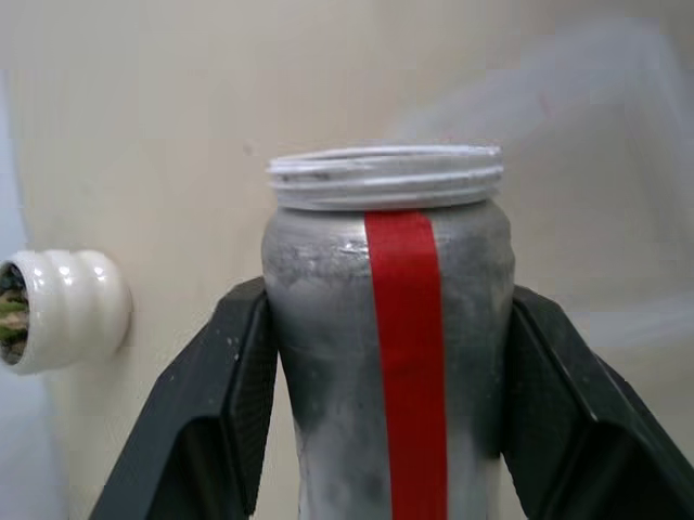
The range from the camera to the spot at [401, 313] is 6 centimetres.
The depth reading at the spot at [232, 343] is 7 centimetres.
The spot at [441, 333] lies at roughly 7 centimetres from the camera.
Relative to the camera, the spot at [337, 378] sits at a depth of 7 centimetres.
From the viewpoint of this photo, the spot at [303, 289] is 7 centimetres away.
